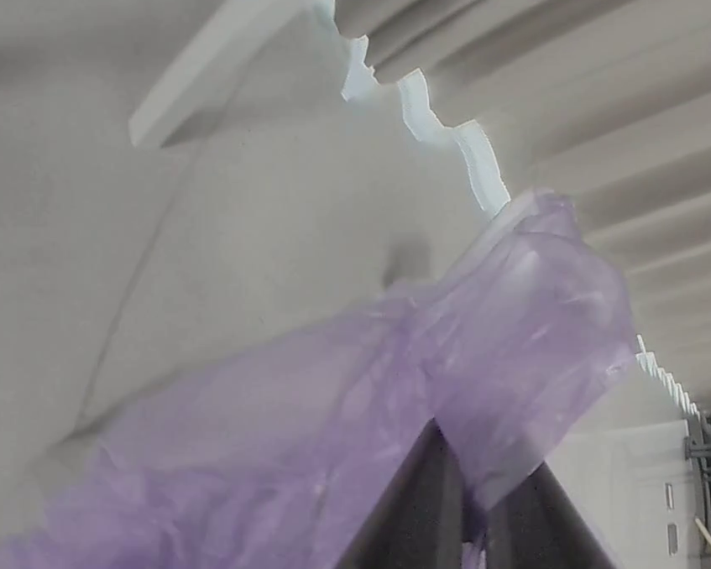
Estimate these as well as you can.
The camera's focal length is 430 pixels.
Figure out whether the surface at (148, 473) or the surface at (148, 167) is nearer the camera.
The surface at (148, 473)
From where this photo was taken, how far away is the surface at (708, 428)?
211.5 cm
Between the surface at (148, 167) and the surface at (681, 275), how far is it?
119.1 cm
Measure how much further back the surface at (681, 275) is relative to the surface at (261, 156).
49.0 cm
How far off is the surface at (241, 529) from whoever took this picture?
25.5 cm
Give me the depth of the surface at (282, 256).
45.6 cm
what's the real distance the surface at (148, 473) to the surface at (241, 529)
6.3 cm
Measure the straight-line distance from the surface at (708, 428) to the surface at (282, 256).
291.9 cm
